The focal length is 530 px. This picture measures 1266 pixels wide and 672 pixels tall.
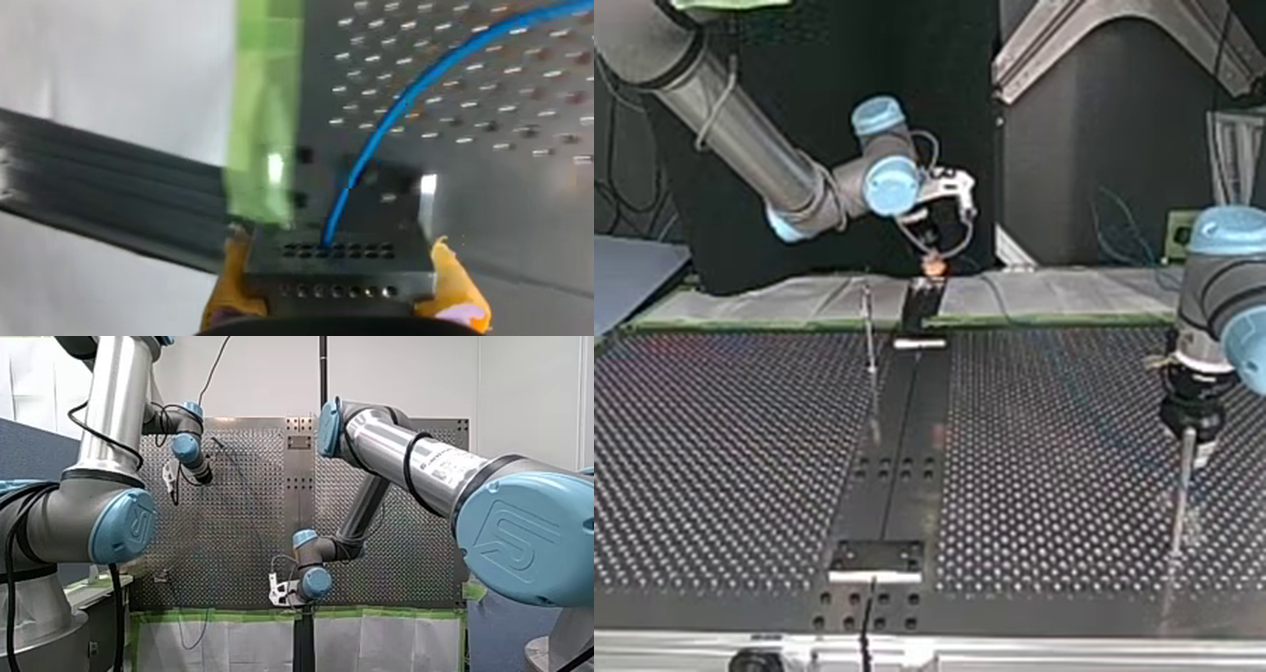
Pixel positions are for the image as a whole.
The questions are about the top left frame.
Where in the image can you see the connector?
(369,219)

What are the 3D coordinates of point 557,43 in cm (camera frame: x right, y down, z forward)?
(13.1, -6.3, 26.6)

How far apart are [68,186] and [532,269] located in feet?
1.25

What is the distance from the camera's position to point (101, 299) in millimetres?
459

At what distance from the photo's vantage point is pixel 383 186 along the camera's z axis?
1.037ft

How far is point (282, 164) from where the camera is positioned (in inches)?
13.86

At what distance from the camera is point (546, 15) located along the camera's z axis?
0.863ft

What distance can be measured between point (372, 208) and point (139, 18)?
22.7 cm

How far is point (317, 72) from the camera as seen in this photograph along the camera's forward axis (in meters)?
0.34

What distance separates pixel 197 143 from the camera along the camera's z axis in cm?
38.1

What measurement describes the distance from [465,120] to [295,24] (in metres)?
0.12

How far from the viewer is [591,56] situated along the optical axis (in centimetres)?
25.9

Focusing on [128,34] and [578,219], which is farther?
[128,34]

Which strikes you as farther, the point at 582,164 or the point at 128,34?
the point at 128,34

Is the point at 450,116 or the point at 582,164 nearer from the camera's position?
the point at 582,164

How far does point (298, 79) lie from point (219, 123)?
0.217 feet

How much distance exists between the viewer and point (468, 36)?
0.944ft

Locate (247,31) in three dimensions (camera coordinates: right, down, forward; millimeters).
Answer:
(-32, -90, 358)
